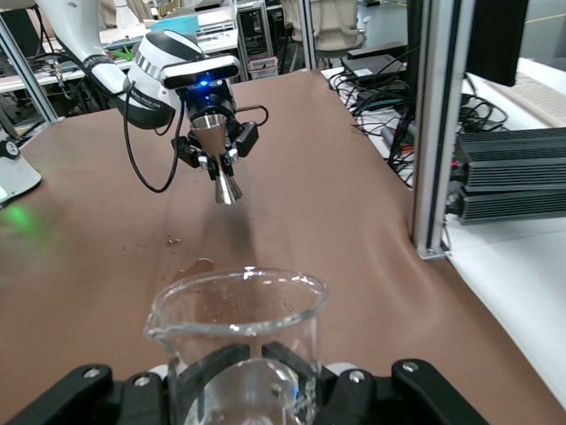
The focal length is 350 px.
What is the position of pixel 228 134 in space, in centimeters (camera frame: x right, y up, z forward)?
(-7.1, 10.3, 46.3)

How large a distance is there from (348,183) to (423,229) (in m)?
0.259

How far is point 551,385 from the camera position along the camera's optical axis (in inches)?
15.45

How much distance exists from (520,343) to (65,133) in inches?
62.46

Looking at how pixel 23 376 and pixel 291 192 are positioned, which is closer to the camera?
pixel 23 376

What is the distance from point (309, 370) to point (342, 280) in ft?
1.507

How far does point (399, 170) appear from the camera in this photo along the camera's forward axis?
2.583 ft

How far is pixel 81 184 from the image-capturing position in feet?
3.239

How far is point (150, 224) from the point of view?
2.527 feet

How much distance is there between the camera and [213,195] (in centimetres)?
82.7

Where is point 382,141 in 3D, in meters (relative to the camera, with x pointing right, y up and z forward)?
(0.260, 0.185, 0.920)

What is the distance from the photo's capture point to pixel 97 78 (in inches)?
21.03

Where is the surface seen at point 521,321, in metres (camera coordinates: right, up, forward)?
(0.318, -0.145, 0.464)

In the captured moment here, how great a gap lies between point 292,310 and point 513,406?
14.32 inches

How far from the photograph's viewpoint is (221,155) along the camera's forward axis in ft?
1.507

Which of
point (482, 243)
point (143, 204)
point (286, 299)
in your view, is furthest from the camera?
point (143, 204)

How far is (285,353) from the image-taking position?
0.345ft

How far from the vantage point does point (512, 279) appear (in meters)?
0.520

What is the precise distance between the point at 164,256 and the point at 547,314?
2.039 ft

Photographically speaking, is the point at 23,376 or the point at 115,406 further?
the point at 23,376

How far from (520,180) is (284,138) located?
1.983ft

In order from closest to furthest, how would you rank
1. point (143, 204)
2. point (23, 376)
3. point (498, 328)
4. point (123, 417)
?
1. point (123, 417)
2. point (498, 328)
3. point (23, 376)
4. point (143, 204)

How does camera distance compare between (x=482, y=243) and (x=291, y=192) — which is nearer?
(x=482, y=243)
